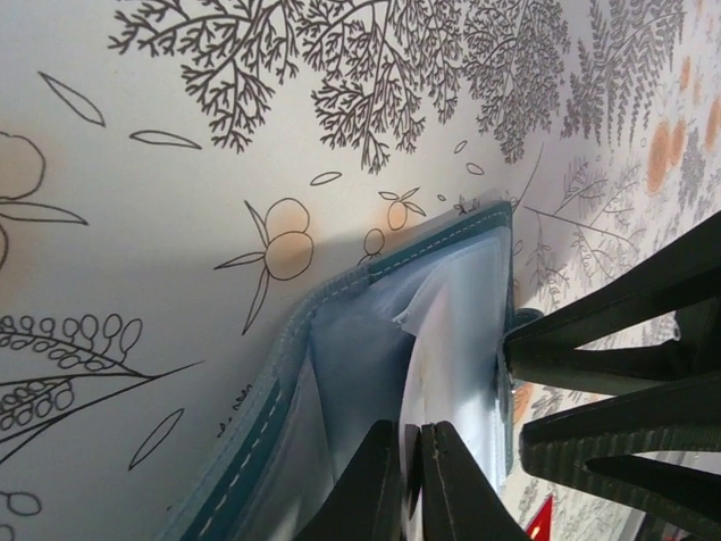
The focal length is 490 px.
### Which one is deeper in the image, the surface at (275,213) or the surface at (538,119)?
The surface at (538,119)

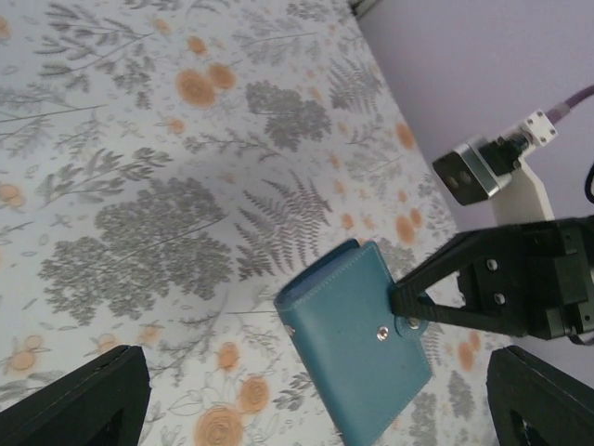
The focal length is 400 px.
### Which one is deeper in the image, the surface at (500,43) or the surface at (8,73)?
The surface at (500,43)

